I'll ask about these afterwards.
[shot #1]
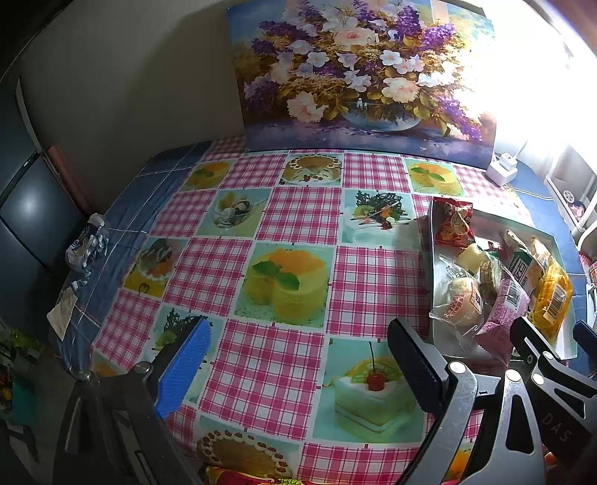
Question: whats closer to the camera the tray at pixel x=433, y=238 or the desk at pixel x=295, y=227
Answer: Of the tray at pixel x=433, y=238 and the desk at pixel x=295, y=227, nearest the camera position is the tray.

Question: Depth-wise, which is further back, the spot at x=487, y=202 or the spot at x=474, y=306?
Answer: Of the spot at x=487, y=202 and the spot at x=474, y=306, the more remote from the camera is the spot at x=487, y=202.

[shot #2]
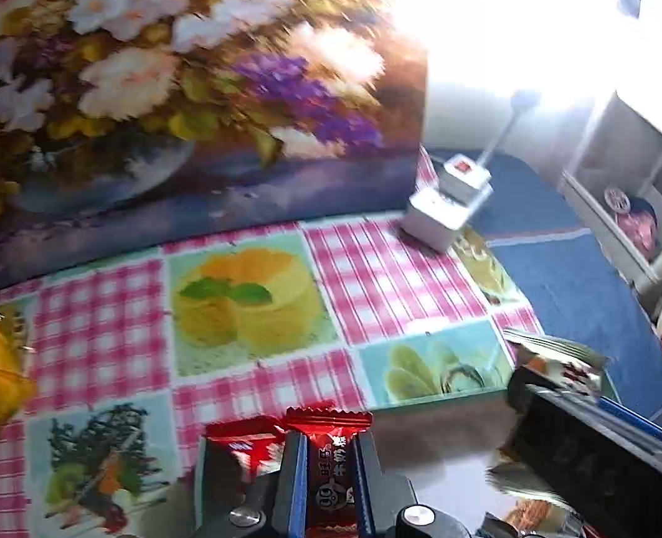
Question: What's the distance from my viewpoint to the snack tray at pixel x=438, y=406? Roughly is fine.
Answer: The snack tray at pixel x=438, y=406 sits 21 centimeters from the camera.

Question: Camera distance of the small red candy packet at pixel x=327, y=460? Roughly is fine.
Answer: The depth of the small red candy packet at pixel x=327, y=460 is 11 centimeters.

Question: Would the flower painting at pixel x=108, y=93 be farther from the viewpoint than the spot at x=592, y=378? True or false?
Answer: True

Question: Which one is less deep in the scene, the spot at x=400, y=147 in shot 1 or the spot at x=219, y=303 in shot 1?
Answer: Comparing the spot at x=400, y=147 in shot 1 with the spot at x=219, y=303 in shot 1, the nearer to the camera is the spot at x=219, y=303 in shot 1.

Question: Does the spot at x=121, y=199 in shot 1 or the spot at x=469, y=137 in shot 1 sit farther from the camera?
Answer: Between the spot at x=121, y=199 in shot 1 and the spot at x=469, y=137 in shot 1, the object deeper in the scene is the spot at x=121, y=199 in shot 1.

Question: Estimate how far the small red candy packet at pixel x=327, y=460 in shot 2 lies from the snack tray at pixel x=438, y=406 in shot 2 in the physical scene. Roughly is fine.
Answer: The distance of the snack tray at pixel x=438, y=406 in shot 2 from the small red candy packet at pixel x=327, y=460 in shot 2 is about 13 centimeters.

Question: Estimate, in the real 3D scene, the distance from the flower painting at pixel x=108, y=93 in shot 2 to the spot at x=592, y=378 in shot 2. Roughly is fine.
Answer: The distance separating the flower painting at pixel x=108, y=93 in shot 2 and the spot at x=592, y=378 in shot 2 is roughly 36 centimeters.

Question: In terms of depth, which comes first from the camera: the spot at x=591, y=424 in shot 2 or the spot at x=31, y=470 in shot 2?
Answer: Of the spot at x=31, y=470 in shot 2 and the spot at x=591, y=424 in shot 2, the one nearer the lens is the spot at x=591, y=424 in shot 2.

